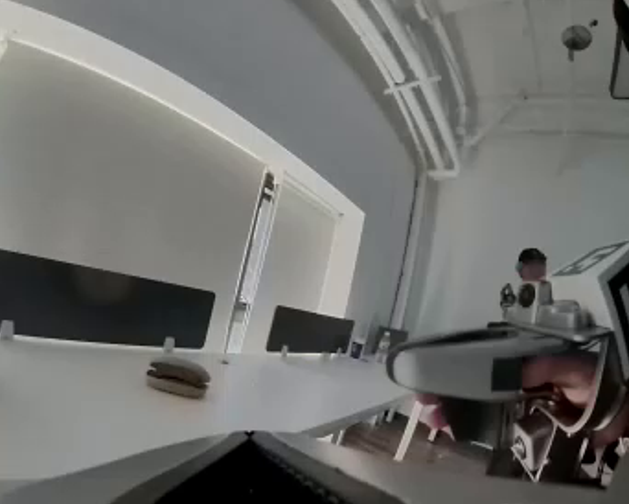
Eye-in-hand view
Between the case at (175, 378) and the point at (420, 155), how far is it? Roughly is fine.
378 centimetres

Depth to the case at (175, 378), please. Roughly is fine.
59 centimetres

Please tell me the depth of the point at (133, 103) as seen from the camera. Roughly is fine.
93 centimetres

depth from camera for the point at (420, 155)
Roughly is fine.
357 centimetres

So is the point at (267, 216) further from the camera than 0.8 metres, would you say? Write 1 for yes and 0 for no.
1

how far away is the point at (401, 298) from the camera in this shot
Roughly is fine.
303 centimetres

